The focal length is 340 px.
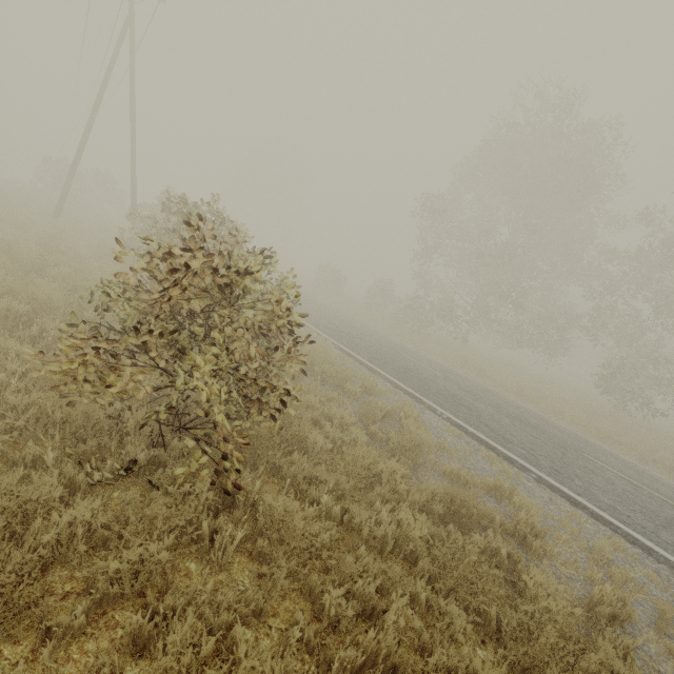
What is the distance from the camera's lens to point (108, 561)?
2562 millimetres

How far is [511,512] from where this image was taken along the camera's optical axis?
18.4 ft

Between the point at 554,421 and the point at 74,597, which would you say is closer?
the point at 74,597

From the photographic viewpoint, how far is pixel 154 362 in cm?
388

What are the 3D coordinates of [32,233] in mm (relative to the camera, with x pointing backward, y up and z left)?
(-11352, 3494, 10270)

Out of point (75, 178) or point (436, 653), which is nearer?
point (436, 653)

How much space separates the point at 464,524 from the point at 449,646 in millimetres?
1997

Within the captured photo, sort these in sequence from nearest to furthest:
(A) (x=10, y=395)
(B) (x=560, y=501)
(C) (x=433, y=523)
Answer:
(A) (x=10, y=395) < (C) (x=433, y=523) < (B) (x=560, y=501)

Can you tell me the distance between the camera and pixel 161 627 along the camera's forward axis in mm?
2443

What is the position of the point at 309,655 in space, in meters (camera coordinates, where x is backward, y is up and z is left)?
(-2.84, -2.69, 0.24)

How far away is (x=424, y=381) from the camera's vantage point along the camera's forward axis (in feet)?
38.9

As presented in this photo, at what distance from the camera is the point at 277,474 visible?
4.94m

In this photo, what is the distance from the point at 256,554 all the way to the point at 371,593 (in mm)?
1212

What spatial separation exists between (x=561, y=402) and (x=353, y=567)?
17550mm

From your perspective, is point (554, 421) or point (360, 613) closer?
point (360, 613)

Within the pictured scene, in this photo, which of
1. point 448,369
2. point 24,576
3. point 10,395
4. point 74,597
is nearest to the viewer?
point 24,576

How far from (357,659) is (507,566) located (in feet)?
8.94

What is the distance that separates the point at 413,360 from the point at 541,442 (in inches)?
233

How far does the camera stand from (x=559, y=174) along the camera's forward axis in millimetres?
21672

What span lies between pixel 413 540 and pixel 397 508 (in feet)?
1.66

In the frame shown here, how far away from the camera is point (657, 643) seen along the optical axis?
13.6 ft

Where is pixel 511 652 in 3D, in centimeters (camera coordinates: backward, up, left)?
(-336, -315, -174)

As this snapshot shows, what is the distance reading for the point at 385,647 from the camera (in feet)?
9.23
